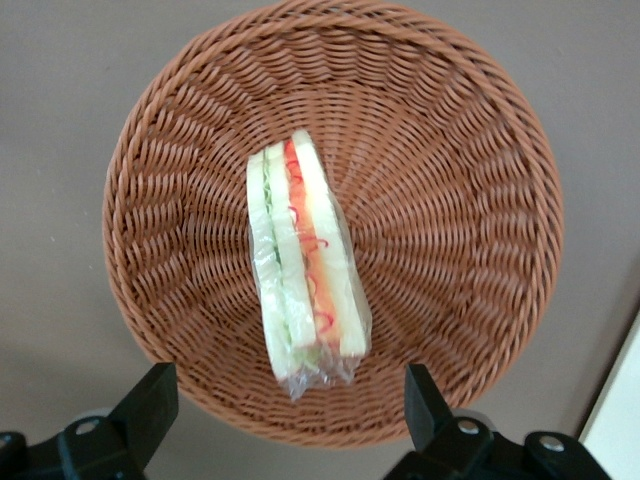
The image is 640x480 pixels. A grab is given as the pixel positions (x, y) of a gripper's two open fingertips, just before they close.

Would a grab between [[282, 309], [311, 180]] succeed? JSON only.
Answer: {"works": false, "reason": "finger_hits_object"}

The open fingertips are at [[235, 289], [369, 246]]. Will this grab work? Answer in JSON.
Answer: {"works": true}

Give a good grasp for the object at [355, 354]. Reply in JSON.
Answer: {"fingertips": [[233, 265], [361, 228]]}

